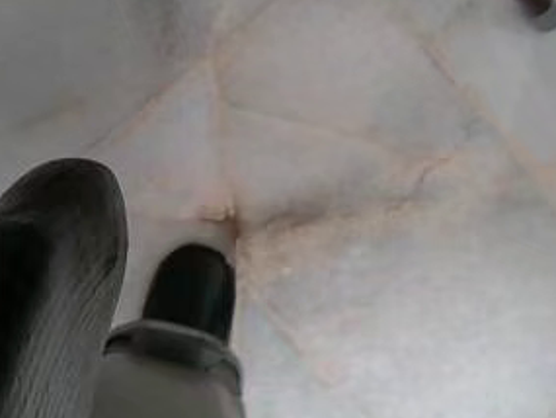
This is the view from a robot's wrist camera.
Prompt: Report the depth value at the spot at (293, 309). (Unit: mm) No need to be exact.
Response: Approximately 653 mm.

Prompt: I'd like to know the distance between the spot at (190, 286) and the spot at (408, 81). (Unit: mm) No need to be exact.
Response: Approximately 245 mm.

Prompt: I'd like the distance from the camera to the spot at (147, 92). (Unit: mm) No need to be exact.
Response: Approximately 639 mm.

Prompt: distance from camera to the spot at (246, 83) (mm)? No need to be exact.
Response: Approximately 644 mm.

Prompt: The spot at (408, 81) is how far from the camera (mm)? No need to be exact.
Response: Approximately 654 mm.

Prompt: Looking at this photo, what's the depth of the spot at (65, 61) (mm)? No need to be exact.
Response: Approximately 634 mm.

